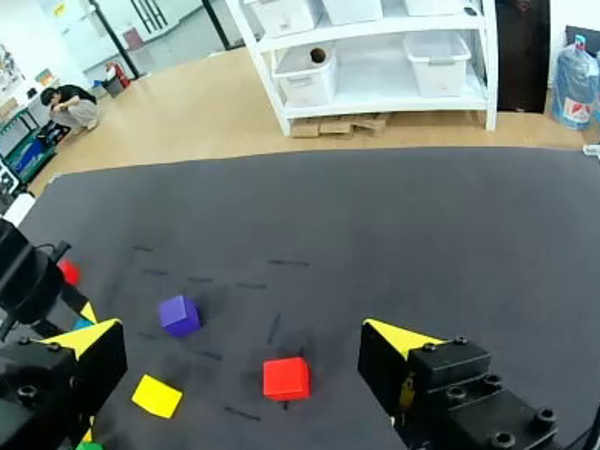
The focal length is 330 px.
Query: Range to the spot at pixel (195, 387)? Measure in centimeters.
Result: About 27.5 cm
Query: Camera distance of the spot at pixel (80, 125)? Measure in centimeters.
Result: About 320.3 cm
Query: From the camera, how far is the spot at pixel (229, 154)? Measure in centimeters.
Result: About 190.6 cm
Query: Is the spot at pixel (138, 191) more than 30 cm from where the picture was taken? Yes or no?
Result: Yes
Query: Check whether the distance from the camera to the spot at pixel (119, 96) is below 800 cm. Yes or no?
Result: Yes
